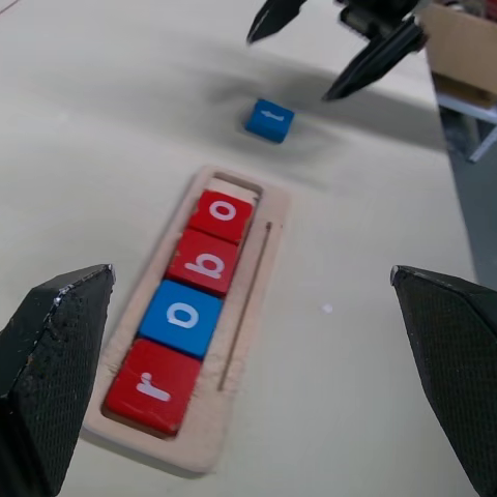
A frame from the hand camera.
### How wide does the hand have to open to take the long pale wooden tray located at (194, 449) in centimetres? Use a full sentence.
The width across the long pale wooden tray located at (194, 449) works out to 6.1 cm.

